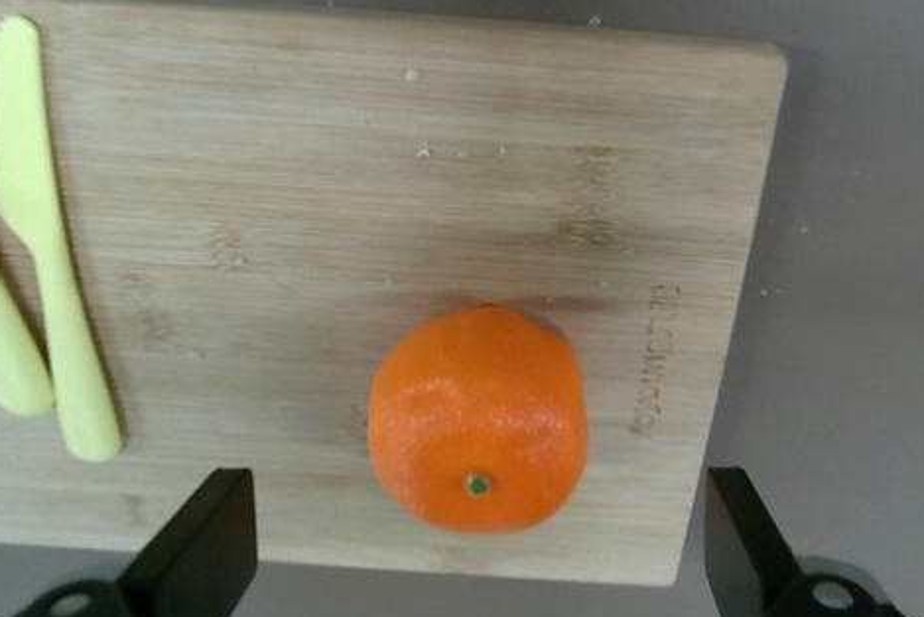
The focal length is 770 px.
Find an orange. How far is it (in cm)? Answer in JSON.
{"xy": [477, 434], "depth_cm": 22.6}
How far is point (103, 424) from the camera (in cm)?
29.1
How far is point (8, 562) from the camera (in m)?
0.349
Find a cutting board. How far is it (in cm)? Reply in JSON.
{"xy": [298, 186], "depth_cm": 25.3}
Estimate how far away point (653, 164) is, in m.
0.248
